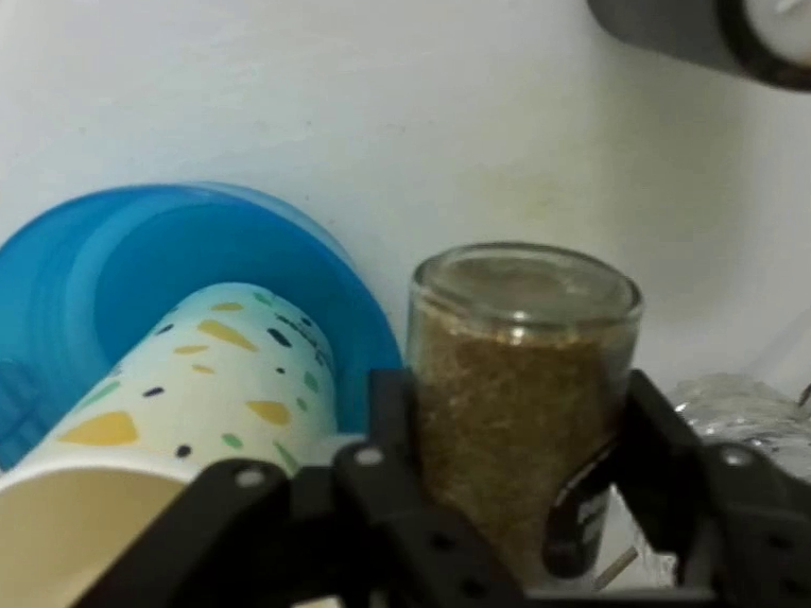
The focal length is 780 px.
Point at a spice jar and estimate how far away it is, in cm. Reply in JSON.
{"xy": [525, 310], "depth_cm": 13.4}
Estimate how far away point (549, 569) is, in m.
0.149
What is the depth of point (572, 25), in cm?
20.4
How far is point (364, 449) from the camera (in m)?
0.127
